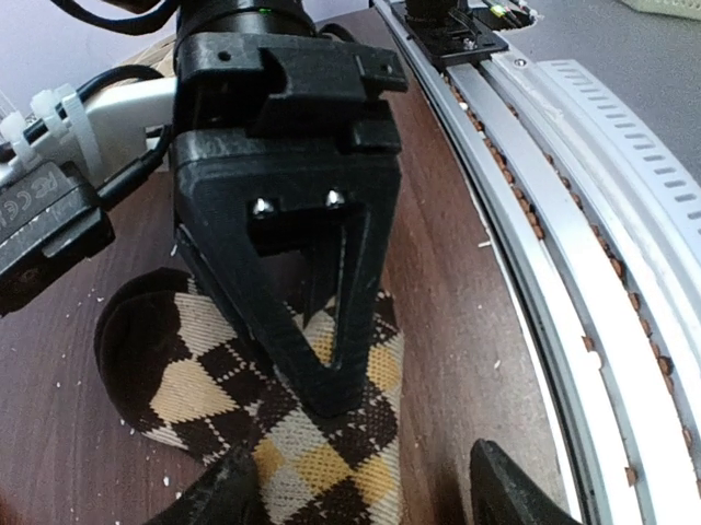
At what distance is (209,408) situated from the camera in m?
0.140

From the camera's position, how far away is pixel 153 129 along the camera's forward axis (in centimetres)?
10.1

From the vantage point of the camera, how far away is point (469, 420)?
4.91 inches

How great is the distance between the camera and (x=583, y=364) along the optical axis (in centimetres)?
12.3

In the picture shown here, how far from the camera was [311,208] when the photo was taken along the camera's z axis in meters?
0.096

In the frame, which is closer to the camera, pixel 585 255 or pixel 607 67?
pixel 585 255

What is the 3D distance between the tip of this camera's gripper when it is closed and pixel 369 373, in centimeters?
2.8

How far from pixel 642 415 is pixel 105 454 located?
24.9 cm

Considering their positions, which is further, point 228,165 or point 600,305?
point 600,305

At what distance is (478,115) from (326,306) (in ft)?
0.596

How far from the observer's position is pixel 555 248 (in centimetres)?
15.6

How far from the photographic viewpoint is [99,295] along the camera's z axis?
0.701ft

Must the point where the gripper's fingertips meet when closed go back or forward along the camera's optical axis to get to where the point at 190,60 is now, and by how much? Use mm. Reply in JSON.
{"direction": "back", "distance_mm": 25}

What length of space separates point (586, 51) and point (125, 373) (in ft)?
1.333

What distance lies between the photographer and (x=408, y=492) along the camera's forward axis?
115mm

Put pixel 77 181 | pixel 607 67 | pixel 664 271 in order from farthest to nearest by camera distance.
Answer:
pixel 607 67 → pixel 664 271 → pixel 77 181

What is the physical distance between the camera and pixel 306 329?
118mm

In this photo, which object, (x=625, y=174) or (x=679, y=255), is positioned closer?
(x=679, y=255)

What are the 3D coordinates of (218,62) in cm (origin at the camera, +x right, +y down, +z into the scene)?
(-3.2, -4.7, 6.9)

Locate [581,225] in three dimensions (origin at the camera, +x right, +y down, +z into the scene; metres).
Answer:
(0.107, -0.023, 0.156)

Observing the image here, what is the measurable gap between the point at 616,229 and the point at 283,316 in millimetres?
158

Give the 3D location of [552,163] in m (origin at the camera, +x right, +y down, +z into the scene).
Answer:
(0.110, -0.063, 0.185)

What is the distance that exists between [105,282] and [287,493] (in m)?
0.214

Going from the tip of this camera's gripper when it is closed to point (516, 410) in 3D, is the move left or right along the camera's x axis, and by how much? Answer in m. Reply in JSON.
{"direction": "right", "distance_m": 0.057}

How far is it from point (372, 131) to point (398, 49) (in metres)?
0.264

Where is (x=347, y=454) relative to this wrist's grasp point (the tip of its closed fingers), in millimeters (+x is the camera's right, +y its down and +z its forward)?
(-4, -2, 1)

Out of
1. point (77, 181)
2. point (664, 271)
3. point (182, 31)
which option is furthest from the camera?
point (664, 271)
